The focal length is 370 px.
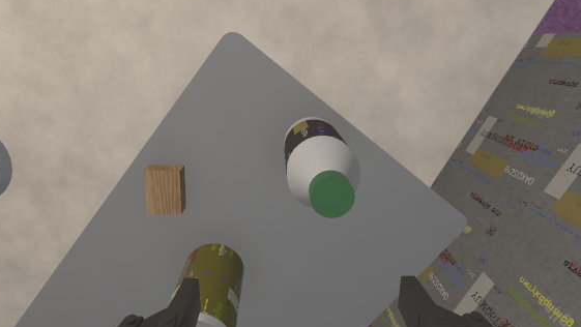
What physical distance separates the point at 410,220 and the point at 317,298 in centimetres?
14.2

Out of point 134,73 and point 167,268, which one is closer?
point 134,73

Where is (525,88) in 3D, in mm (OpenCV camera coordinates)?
(550, -176, 883)

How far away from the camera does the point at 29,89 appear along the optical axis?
0.36m

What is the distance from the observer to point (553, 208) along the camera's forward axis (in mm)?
672

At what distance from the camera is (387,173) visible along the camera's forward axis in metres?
0.41

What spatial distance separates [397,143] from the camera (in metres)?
0.40

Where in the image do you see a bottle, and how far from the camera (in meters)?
(320, 167), 0.266 meters

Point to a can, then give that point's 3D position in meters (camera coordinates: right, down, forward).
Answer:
[215, 290], at (-0.068, 0.115, 0.341)

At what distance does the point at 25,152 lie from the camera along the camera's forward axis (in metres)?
0.38

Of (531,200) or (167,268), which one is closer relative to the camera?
(167,268)

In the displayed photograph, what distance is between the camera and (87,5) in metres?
0.34

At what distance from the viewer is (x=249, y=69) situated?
14.44 inches

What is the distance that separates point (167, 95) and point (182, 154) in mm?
62

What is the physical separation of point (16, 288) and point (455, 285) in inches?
30.50

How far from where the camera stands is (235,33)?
0.36m

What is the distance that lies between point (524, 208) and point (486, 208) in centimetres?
9.8

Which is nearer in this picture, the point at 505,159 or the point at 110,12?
the point at 110,12

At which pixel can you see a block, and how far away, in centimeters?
[165, 188], 37.7 centimeters

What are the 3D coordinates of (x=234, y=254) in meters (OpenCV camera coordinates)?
(-0.062, 0.100, 0.414)
